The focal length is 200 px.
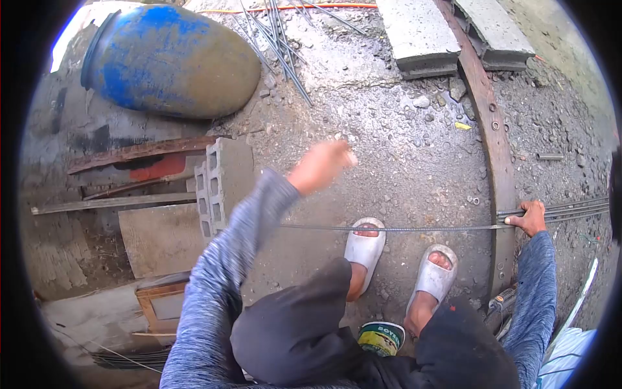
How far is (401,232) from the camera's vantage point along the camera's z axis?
581mm

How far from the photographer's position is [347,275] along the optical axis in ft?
1.302

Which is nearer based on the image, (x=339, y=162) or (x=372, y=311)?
(x=339, y=162)

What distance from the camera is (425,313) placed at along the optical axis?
1.300 feet

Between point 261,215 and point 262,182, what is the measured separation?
62 mm

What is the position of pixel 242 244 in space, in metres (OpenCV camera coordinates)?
(-0.130, 0.081, 0.303)

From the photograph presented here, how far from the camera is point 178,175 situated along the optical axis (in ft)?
2.674

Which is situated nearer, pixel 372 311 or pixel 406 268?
pixel 406 268

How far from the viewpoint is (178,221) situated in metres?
0.833

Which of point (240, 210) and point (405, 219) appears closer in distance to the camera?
point (240, 210)

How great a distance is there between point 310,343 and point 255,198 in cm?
24.0

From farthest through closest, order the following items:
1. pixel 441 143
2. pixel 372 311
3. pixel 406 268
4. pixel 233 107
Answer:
pixel 233 107 → pixel 372 311 → pixel 406 268 → pixel 441 143

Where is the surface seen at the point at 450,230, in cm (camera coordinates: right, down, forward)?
(38.1, 10.3, 49.4)

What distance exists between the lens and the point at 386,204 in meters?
0.605

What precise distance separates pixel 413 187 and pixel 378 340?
50.1 centimetres

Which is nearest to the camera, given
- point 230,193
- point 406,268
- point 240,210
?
point 240,210

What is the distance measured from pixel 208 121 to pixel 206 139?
305 millimetres

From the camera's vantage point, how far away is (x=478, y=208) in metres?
0.448

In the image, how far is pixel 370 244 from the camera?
572 millimetres

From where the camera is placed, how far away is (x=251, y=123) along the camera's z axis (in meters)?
0.874

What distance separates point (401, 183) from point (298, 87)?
542mm

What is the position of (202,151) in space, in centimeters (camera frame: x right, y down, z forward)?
(-58.9, -21.8, 83.8)

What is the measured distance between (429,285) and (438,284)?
0.086 ft
